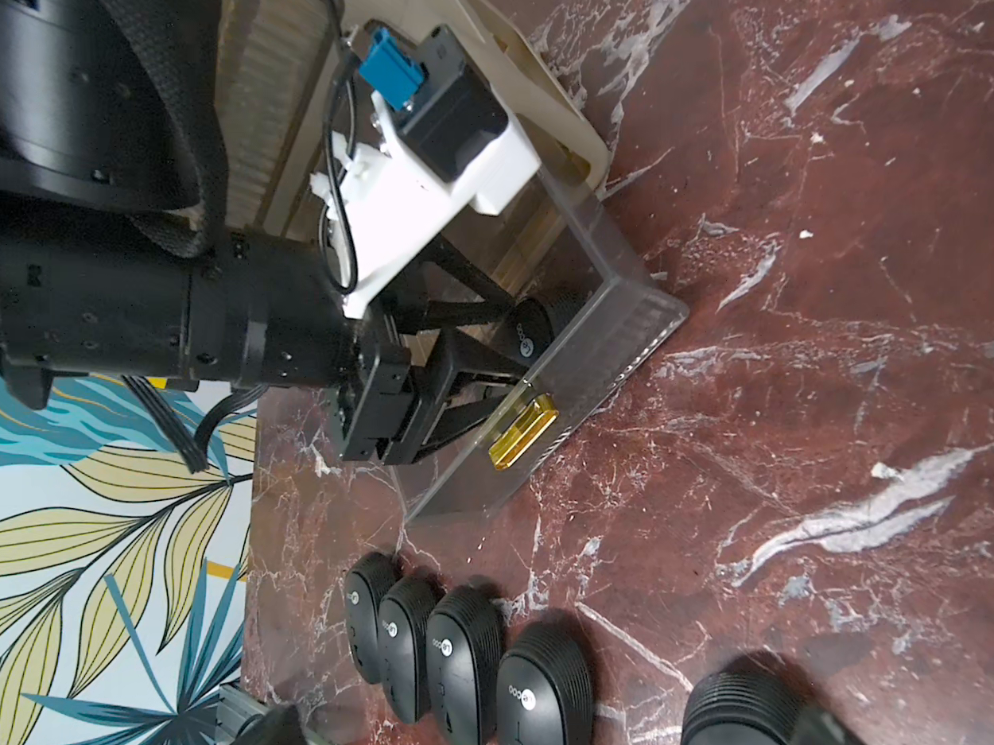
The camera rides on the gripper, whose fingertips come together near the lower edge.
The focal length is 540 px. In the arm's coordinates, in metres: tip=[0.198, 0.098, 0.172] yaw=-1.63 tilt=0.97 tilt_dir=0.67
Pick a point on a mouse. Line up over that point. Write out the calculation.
Mouse: pixel (542, 670)
Spot straight below the gripper: (841, 632)
Error right in the image ≈ -0.141 m
Error up in the image ≈ -0.029 m
Image right, in the arm's axes = (cos(yaw), sin(yaw)) = (cos(-1.63), sin(-1.63)) = (-0.059, -0.998)
Image up, in the arm's axes = (-sin(yaw), cos(yaw)) = (0.998, -0.059)
Move = error right × image right + error up × image up = -0.141 × (-0.059, -0.998) + (-0.029) × (0.998, -0.059) = (-0.021, 0.142) m
Goal = tip + move = (0.198, 0.098) + (-0.021, 0.142) = (0.177, 0.240) m
Length of the move = √((-0.021)² + 0.142²) = 0.144 m
Lined up before the move (within 0.02 m)? 0.144 ≥ 0.02, so no
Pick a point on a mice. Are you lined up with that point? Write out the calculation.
Mice: pixel (409, 601)
Spot straight below the gripper: (841, 632)
Error right in the image ≈ -0.281 m
Error up in the image ≈ -0.007 m (as if seen from straight overhead; perspective puts the point's pixel above the landing spot)
Image right, in the arm's axes = (cos(yaw), sin(yaw)) = (cos(-1.63), sin(-1.63)) = (-0.059, -0.998)
Image up, in the arm's axes = (-sin(yaw), cos(yaw)) = (0.998, -0.059)
Move = error right × image right + error up × image up = -0.281 × (-0.059, -0.998) + (-0.007) × (0.998, -0.059) = (0.010, 0.281) m
Goal = tip + move = (0.198, 0.098) + (0.010, 0.281) = (0.208, 0.379) m
Length of the move = √(0.010² + 0.281²) = 0.281 m
Lined up (within 0.02 m)? 0.281 ≥ 0.02, so no
